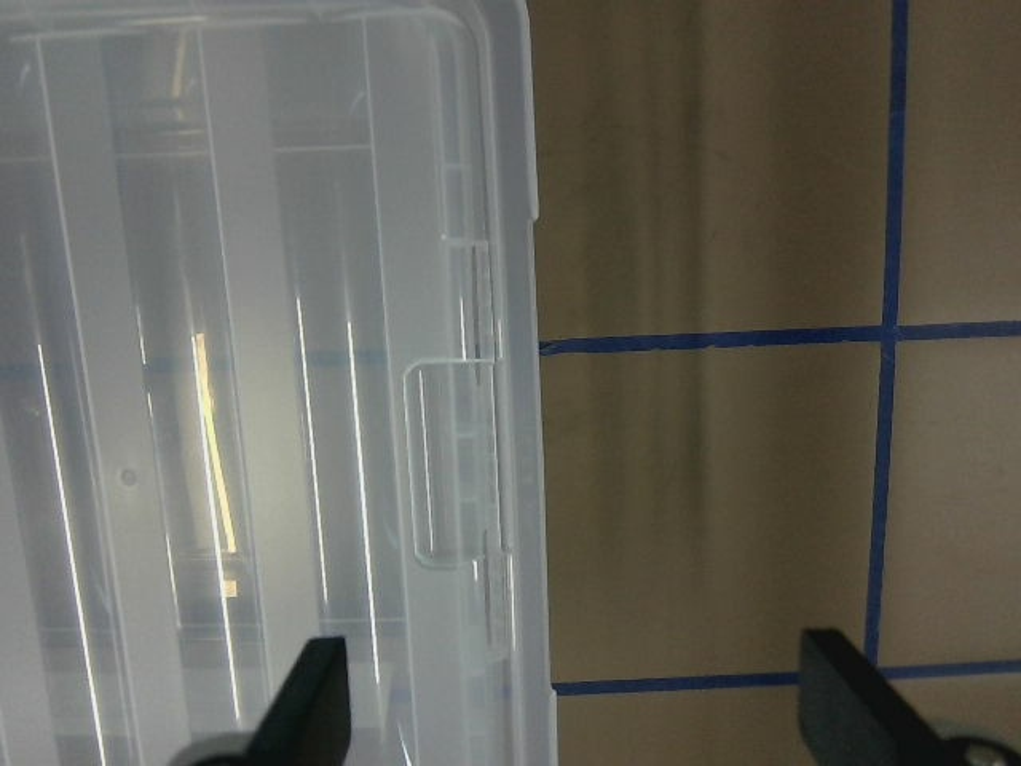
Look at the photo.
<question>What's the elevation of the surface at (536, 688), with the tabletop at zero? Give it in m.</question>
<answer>0.18 m</answer>
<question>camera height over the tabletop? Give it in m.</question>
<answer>0.47 m</answer>
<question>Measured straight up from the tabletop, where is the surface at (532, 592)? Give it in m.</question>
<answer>0.18 m</answer>
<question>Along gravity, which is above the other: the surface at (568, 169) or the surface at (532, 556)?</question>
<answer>the surface at (532, 556)</answer>
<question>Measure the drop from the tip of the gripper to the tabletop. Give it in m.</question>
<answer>0.32 m</answer>
